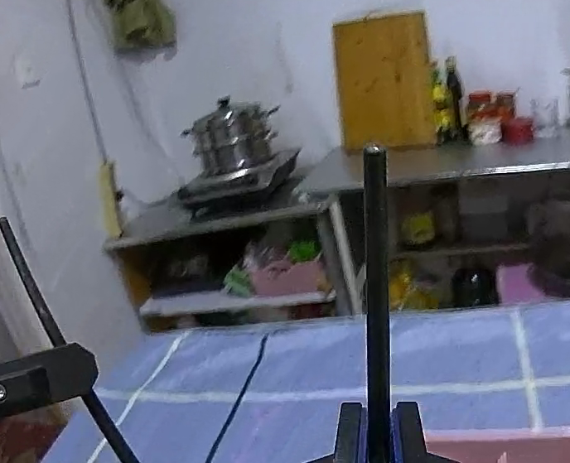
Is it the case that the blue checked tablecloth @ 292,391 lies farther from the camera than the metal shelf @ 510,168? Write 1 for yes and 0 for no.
0
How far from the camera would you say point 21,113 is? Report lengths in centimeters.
127.6 centimeters
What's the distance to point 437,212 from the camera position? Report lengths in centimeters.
157.0 centimeters
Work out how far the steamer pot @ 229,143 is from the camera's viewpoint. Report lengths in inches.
58.6 inches
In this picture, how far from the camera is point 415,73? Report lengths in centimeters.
149.6 centimeters
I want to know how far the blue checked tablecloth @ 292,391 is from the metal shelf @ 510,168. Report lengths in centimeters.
86.3 centimeters
